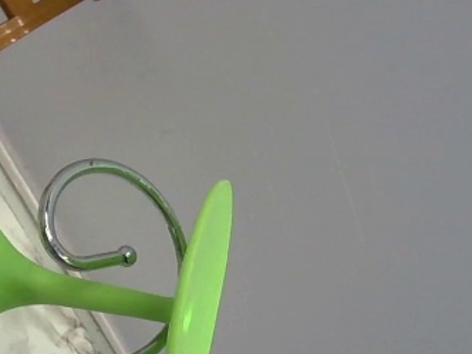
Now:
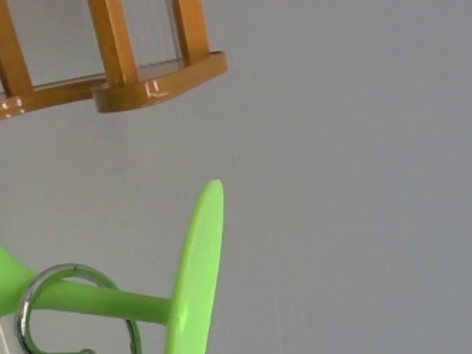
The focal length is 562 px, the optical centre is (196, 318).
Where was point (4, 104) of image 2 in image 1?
[7, 28]
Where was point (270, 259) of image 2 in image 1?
[326, 128]
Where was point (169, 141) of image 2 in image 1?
[190, 25]
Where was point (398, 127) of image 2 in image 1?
out of view
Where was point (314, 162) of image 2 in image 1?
[354, 2]
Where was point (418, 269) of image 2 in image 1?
out of view
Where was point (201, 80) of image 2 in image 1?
out of view
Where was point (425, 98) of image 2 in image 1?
out of view
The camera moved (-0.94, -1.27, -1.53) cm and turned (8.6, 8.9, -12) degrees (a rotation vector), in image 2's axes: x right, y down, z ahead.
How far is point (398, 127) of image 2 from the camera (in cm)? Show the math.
Match in image 1: out of view, so can't triangulate
Depth by eye ≈ 37.1 cm
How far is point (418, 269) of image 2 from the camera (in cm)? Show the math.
Match in image 1: out of view, so can't triangulate
Depth by eye ≈ 40.3 cm
